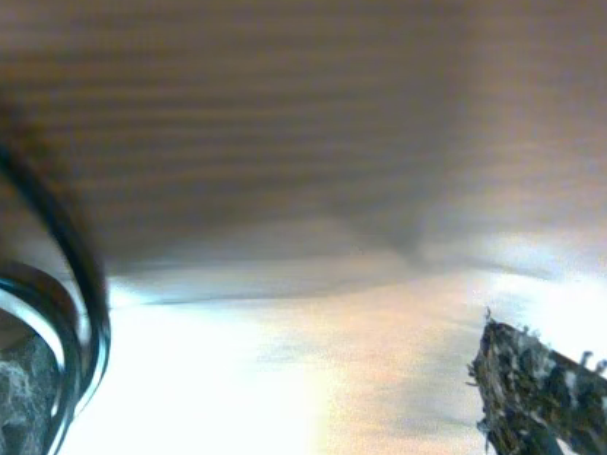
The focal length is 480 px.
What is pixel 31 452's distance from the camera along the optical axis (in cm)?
9.3

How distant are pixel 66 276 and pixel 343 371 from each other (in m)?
0.076

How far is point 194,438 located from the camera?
115mm

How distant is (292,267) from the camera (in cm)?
11.3

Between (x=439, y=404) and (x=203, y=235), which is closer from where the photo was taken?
(x=203, y=235)

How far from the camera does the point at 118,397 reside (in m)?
0.103

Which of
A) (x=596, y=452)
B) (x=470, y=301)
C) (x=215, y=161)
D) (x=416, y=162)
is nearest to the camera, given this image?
(x=596, y=452)

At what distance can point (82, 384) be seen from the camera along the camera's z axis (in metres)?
0.099

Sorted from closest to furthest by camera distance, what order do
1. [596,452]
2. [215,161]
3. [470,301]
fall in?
[596,452] < [215,161] < [470,301]

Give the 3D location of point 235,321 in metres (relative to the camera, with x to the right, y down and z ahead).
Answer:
(-0.016, 0.022, 0.111)

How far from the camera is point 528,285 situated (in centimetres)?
15.2

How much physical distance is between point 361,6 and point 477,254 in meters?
0.075

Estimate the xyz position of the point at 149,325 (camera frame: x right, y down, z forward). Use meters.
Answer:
(-0.034, 0.022, 0.102)

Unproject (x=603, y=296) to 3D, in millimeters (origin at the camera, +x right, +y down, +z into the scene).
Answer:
(100, 23, 170)

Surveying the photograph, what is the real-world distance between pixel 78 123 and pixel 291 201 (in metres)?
0.048

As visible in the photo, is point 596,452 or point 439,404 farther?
point 439,404

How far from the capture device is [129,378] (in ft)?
0.338

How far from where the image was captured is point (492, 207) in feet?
0.446

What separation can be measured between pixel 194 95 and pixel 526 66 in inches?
3.43

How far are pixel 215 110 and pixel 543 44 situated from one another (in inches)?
3.50

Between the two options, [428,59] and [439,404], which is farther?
[439,404]

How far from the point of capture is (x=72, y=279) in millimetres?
91

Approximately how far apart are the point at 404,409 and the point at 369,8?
0.362ft
